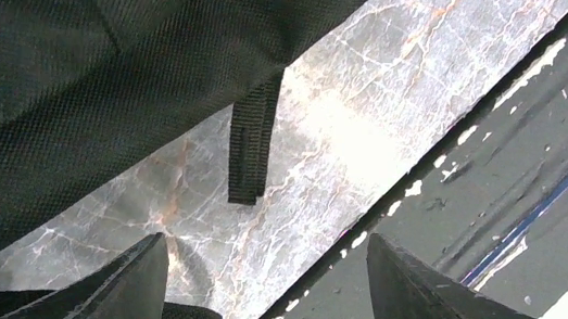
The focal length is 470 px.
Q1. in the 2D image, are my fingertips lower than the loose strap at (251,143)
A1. Yes

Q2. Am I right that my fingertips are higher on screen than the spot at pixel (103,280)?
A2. Yes

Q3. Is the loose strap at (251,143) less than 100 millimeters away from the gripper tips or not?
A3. Yes

